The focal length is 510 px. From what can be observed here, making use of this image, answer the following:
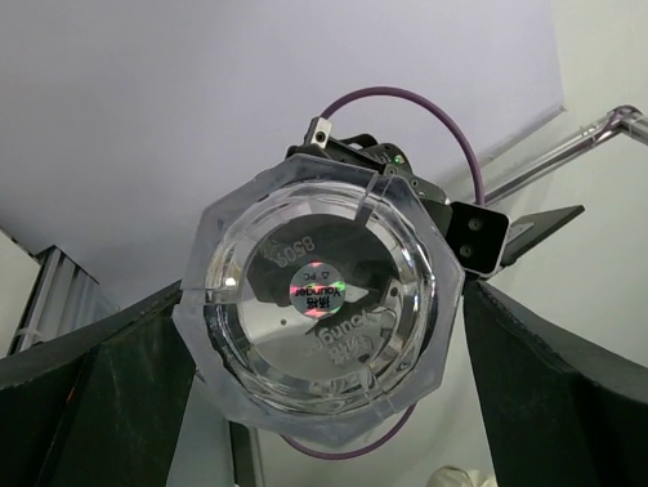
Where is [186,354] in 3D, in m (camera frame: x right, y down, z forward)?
(-0.034, 0.028, 0.128)

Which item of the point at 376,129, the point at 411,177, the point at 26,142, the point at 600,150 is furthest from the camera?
the point at 600,150

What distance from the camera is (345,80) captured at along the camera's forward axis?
2.434 feet

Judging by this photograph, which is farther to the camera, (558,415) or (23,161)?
(23,161)

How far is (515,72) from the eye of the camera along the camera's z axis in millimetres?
814

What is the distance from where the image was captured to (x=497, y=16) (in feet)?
2.451

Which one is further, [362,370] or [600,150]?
[600,150]

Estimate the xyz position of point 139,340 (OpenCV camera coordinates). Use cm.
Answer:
(-3.8, 2.0, 10.6)

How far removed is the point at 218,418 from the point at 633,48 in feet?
3.451

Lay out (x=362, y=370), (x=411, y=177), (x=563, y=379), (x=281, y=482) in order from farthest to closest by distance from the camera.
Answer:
(x=281, y=482)
(x=411, y=177)
(x=362, y=370)
(x=563, y=379)

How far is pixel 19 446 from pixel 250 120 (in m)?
0.701

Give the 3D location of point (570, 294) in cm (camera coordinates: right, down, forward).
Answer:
(63.3, 13.1, 126.1)

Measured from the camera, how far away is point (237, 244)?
4.39 inches

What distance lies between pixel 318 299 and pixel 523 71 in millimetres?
838

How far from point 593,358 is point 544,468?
0.021m

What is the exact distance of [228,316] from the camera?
11.0 cm

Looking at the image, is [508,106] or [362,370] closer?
[362,370]

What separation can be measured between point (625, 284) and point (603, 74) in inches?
25.54

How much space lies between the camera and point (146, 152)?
0.723 metres

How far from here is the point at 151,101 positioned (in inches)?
27.02

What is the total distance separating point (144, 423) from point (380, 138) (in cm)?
76.1

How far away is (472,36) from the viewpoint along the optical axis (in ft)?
2.479

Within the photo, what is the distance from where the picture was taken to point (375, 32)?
2.341ft
